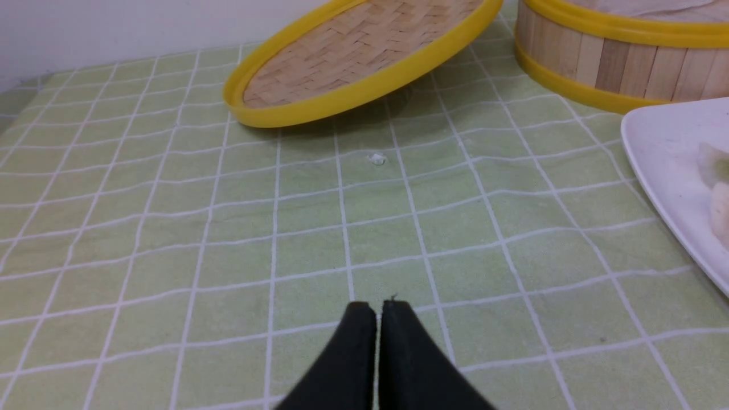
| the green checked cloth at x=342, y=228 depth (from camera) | 0.350 m |
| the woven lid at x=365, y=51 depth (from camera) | 0.507 m |
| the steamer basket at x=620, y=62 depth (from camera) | 0.390 m |
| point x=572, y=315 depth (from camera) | 0.276 m |
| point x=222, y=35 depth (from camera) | 0.611 m |
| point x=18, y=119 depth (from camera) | 0.531 m |
